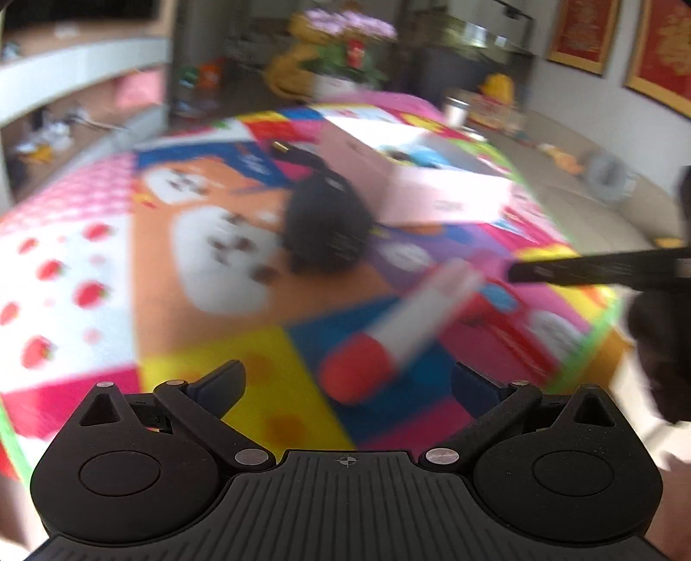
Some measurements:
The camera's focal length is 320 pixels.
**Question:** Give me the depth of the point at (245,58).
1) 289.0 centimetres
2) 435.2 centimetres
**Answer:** 2

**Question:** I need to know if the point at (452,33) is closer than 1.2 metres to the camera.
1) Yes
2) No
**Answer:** 2

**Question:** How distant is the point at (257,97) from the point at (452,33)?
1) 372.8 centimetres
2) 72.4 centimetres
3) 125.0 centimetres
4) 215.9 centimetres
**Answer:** 4

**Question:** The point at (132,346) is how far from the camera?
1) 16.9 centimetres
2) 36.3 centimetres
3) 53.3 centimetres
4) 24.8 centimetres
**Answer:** 1

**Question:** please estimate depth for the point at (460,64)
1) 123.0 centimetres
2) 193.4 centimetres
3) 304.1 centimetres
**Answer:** 2

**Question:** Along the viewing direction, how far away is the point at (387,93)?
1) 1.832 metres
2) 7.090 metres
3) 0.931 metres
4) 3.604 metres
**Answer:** 3

